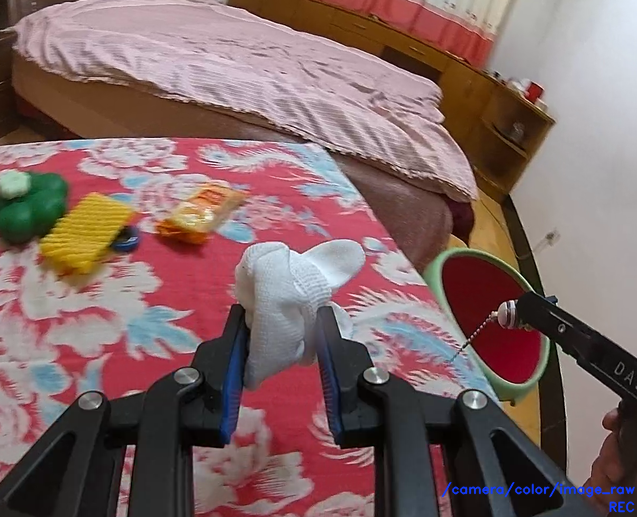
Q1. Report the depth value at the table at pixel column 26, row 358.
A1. 15 centimeters

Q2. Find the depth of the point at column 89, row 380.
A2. 17 centimeters

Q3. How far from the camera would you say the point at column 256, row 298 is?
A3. 10 centimeters

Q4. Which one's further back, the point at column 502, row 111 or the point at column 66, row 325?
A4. the point at column 502, row 111

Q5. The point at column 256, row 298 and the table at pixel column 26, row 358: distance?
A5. 20 centimeters

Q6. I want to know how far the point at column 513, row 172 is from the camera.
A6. 214 centimeters

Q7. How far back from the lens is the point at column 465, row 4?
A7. 215 centimeters

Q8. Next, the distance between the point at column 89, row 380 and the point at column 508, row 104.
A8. 285 centimeters

